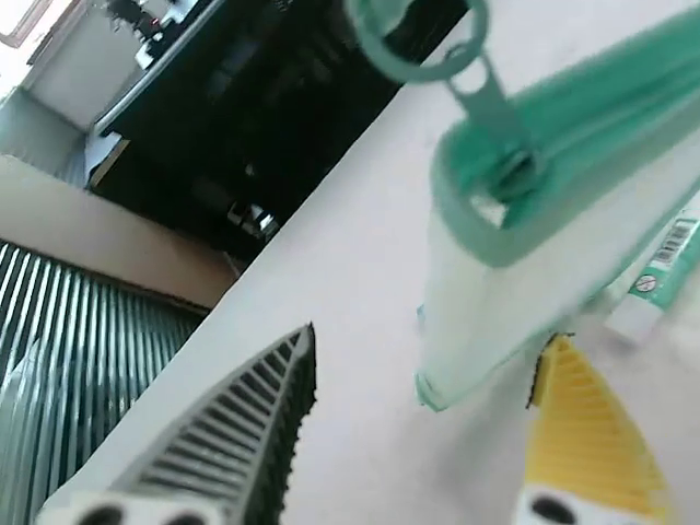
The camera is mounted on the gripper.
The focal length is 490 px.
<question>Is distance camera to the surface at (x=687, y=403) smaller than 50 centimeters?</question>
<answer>Yep.</answer>
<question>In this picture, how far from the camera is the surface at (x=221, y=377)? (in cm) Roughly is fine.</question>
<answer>~50 centimeters.</answer>
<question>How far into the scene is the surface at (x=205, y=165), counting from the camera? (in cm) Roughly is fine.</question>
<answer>~64 centimeters.</answer>
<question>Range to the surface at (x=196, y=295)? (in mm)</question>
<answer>~1172 millimeters.</answer>
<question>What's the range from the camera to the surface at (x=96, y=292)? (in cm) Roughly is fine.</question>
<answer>~109 centimeters.</answer>
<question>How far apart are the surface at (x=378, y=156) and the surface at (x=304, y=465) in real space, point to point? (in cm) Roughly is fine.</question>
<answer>~30 centimeters.</answer>
